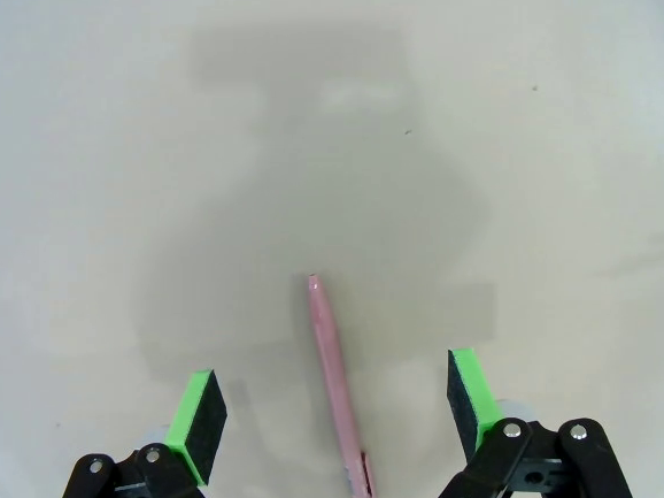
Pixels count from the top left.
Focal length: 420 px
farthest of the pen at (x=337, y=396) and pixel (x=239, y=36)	pen at (x=337, y=396)
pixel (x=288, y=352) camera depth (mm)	174
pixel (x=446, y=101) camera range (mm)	146
